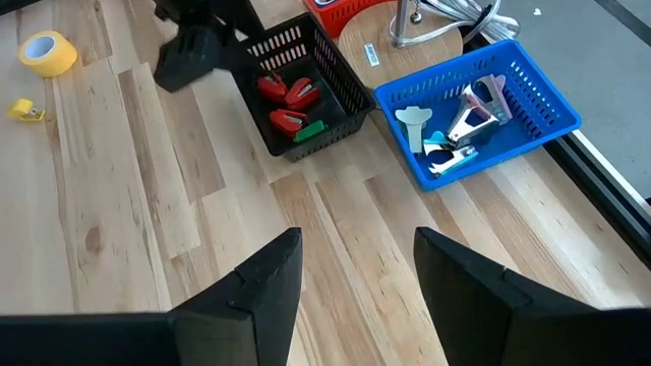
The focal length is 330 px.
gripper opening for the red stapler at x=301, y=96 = 4 cm
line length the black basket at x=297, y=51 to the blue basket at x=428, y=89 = 16 cm
